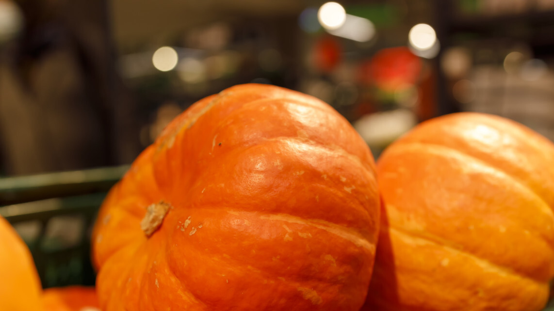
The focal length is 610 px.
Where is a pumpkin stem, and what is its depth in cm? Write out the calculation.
Position in the image: (154, 217)
Edge pixels: (144, 234), (164, 201)
Span in the image = √((164 − 144)² + (234 − 201)²) = 39 px
Physical span ≈ 2.2 cm
Depth = focal length × physical span ÷ span in the image = 610 × 2.2 ÷ 39 = 34.4 cm
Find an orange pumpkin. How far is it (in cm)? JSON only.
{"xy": [239, 243], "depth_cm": 32.6}
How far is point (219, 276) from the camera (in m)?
0.326
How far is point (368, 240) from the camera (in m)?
0.338
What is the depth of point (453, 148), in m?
0.359
